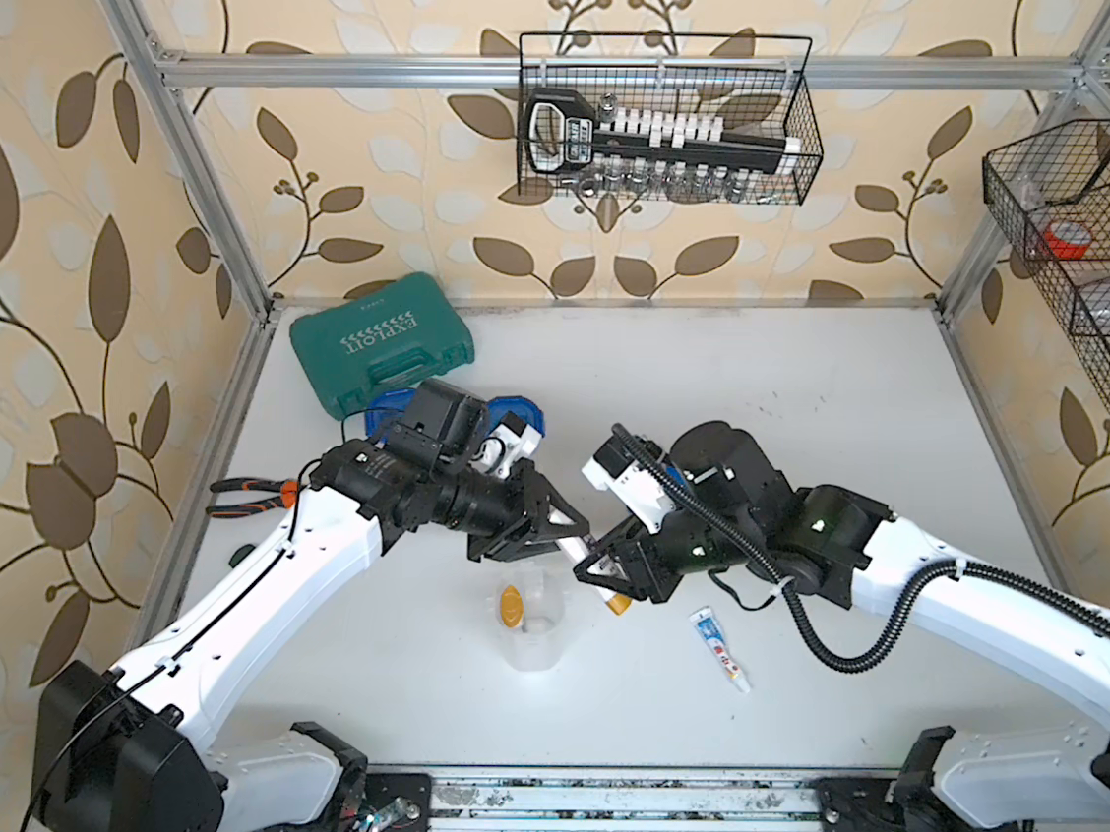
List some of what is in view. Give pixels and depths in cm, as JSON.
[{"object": "red tape roll", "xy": [1067, 238], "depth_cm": 82.6}, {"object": "black socket wrench set", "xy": [601, 140], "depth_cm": 86.4}, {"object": "green plastic tool case", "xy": [345, 355], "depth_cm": 110.9}, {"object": "aluminium frame", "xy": [174, 82], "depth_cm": 95.5}]
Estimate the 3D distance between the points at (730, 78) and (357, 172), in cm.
54.7
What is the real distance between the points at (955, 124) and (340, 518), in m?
0.978
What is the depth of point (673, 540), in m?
0.646
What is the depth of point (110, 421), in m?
0.882
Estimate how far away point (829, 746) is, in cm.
81.1
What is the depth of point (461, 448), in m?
0.638
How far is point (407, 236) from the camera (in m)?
1.176
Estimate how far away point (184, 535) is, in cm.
102.3
